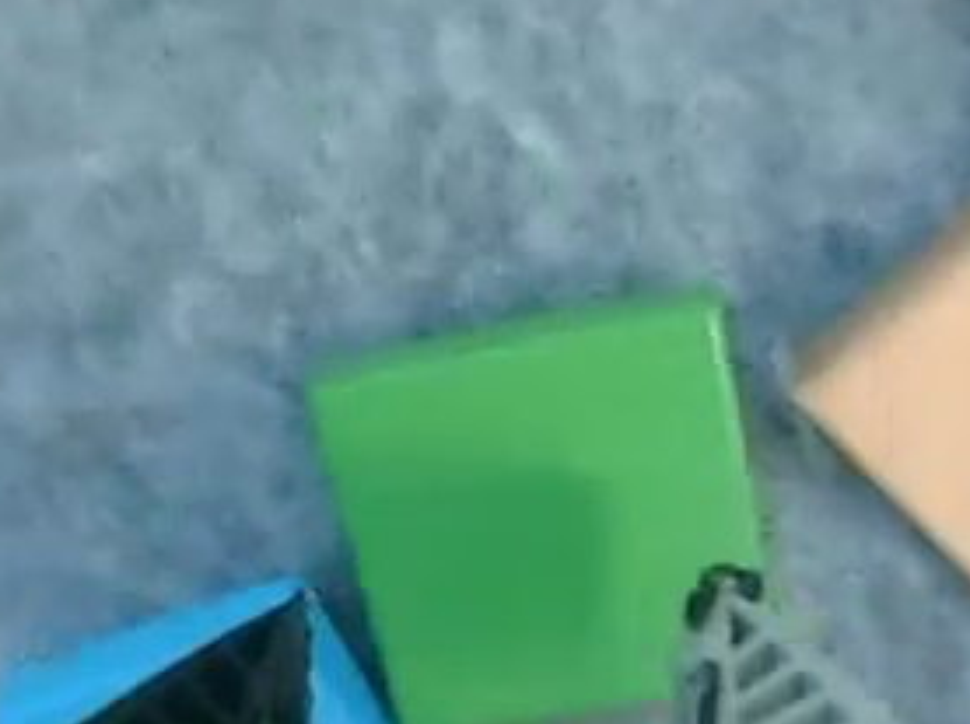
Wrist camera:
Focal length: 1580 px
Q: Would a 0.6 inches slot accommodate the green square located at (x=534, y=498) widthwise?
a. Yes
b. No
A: b. No
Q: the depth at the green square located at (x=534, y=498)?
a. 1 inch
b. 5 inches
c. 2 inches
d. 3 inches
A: b. 5 inches
